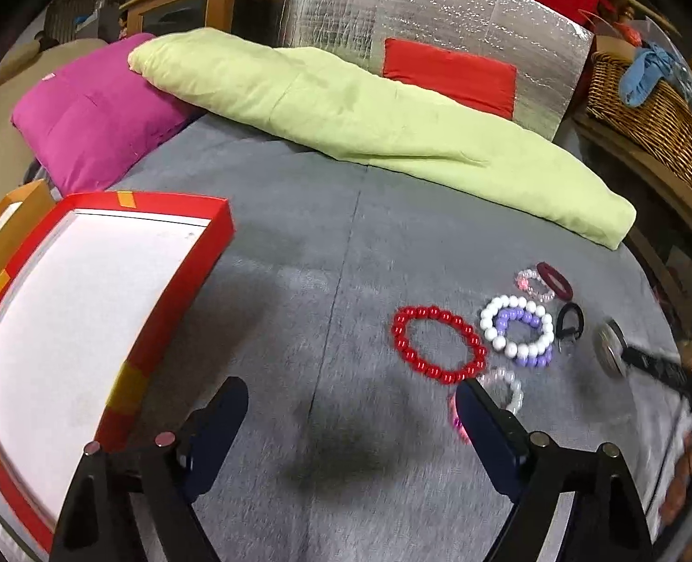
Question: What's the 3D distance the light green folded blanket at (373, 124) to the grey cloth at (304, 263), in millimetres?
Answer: ~223 mm

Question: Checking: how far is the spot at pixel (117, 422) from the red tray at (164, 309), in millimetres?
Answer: The distance is about 67 mm.

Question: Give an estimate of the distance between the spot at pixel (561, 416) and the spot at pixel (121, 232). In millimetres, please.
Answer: About 391 mm apart.

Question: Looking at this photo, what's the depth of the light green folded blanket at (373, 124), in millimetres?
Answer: 319 mm.

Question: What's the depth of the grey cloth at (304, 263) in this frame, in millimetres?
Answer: 213 mm or so.

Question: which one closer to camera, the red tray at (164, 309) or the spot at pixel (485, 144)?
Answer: The red tray at (164, 309), by the look of it.

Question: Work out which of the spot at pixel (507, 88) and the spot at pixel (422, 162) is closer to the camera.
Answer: The spot at pixel (422, 162), by the look of it.

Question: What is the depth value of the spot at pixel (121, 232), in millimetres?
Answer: The spot at pixel (121, 232) sits about 199 mm away.

